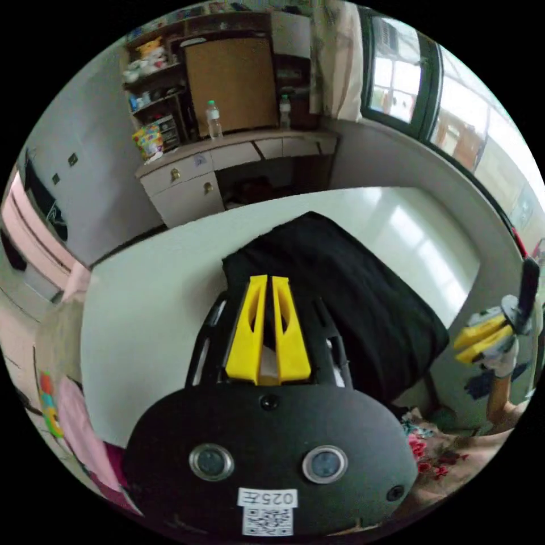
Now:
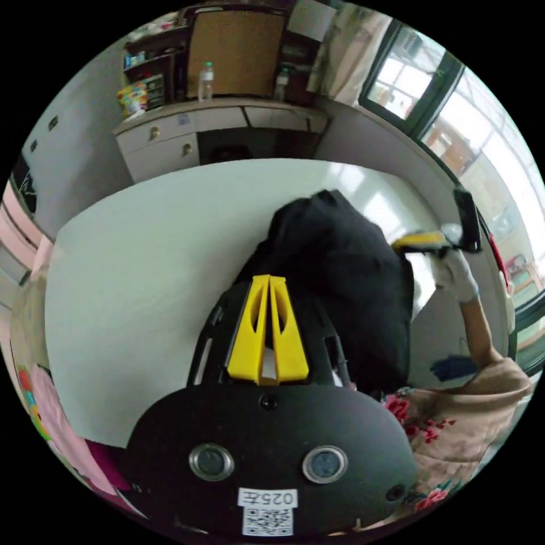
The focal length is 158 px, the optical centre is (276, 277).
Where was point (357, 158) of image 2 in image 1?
[372, 175]
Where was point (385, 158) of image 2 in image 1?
[398, 170]
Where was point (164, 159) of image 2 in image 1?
[189, 198]
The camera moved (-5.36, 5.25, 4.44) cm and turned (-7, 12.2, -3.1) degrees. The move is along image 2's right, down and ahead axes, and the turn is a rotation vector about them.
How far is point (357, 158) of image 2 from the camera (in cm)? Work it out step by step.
In image 1: (372, 175)
Lens distortion: too large to triangulate
Estimated depth ≈ 91.0 cm
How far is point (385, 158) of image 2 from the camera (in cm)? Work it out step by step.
In image 1: (398, 170)
Lens distortion: too large to triangulate
Estimated depth ≈ 73.0 cm
